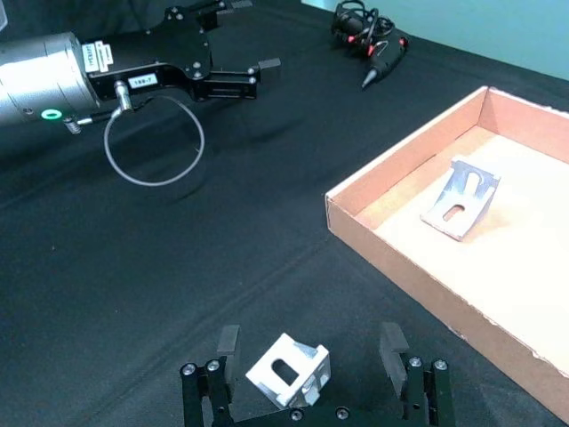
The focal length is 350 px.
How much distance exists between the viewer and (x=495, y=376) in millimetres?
200

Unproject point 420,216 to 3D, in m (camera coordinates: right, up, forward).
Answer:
(0.109, -0.002, 0.279)

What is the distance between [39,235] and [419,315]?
1.108 ft

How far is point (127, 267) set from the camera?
289 millimetres

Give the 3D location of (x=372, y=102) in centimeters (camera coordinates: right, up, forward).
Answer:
(10.1, 12.8, 40.0)

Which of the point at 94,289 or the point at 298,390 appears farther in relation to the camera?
the point at 94,289

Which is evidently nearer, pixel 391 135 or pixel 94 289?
pixel 94 289

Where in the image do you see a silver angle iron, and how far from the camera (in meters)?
(289, 372), 0.215 meters

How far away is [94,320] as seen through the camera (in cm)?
25.9

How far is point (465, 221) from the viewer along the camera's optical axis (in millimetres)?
263

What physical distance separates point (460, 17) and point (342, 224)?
26.72 inches

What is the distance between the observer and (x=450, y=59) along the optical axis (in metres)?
0.438

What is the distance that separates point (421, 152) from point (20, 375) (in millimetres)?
352

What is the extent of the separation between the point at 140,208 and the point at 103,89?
0.111 m

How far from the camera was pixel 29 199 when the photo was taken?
0.365 m

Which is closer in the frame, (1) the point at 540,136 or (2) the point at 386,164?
(2) the point at 386,164

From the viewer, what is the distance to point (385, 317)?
23.1 centimetres

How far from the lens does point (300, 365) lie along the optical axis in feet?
0.685
